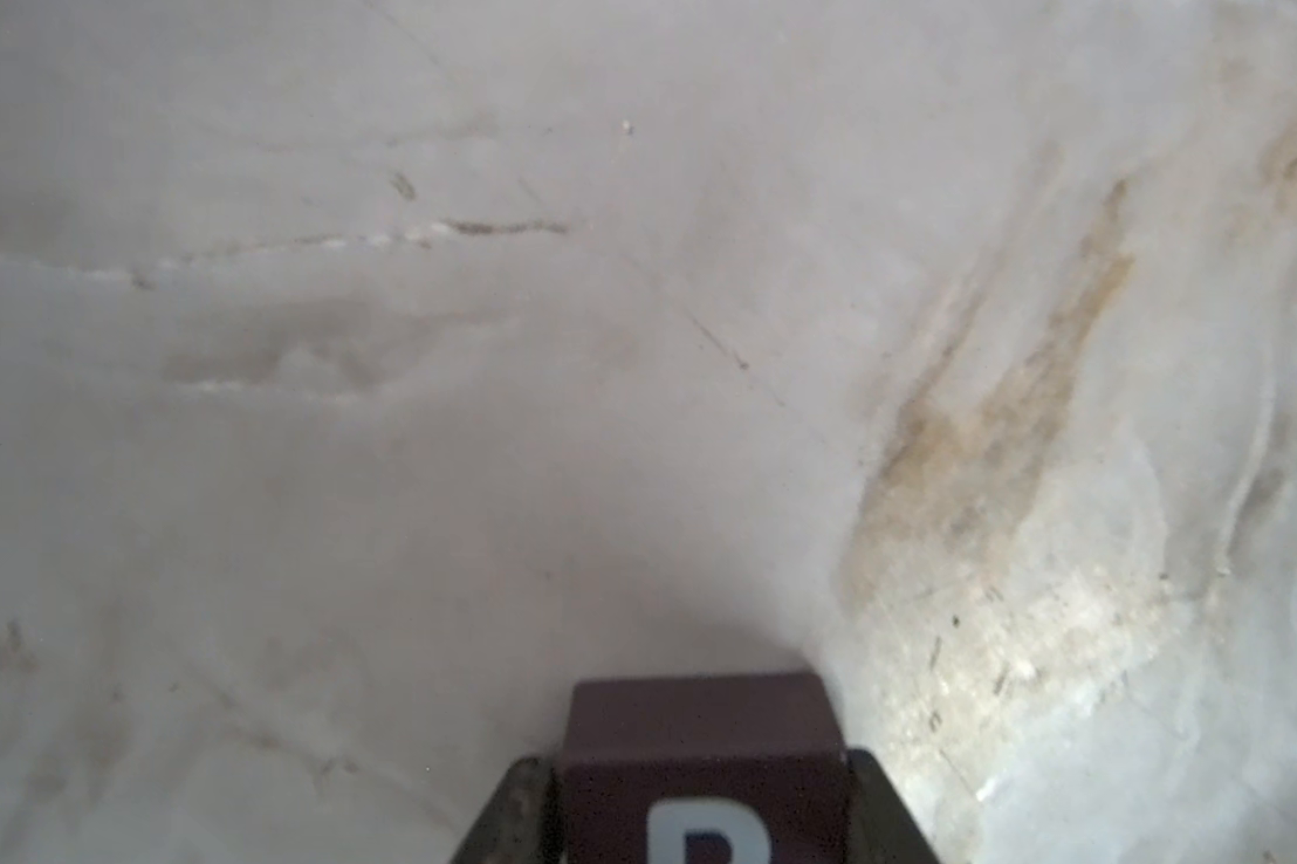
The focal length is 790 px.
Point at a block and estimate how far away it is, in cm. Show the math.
Location: (700, 769)
Edge pixels: (564, 847), (844, 836)
Span in pixels = sqrt((844 - 564)^2 + (847 - 836)^2) = 280 px
Physical span: about 2.9 cm
Depth = focal length * physical span / span in pixels = 790 * 2.9 / 280 = 8.2 cm
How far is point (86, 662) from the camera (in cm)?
8.8
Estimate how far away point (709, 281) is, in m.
0.088
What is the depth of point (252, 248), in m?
0.084
